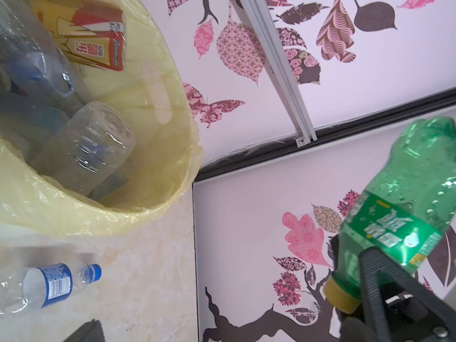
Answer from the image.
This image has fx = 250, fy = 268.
Operator: If a function returns true when its first argument is nearer the camera, does `check(the blue cap at (94,272), the green bottle at (426,186))` return true?
1) no
2) yes
Robot: 1)
Operator: If a finger tracing straight across the picture must touch the blue cap at (94,272) before the green bottle at (426,186), does it start from the left or right?
1) left
2) right
Robot: 1)
Operator: Coming at the green bottle at (426,186) from the same side as the blue cap at (94,272): is that the left or right in the camera image?
1) left
2) right
Robot: 1)
Operator: Assuming they are the same real size, which would fill more of this camera's frame, the green bottle at (426,186) or the blue cap at (94,272)?
1) the green bottle
2) the blue cap
Robot: 1)
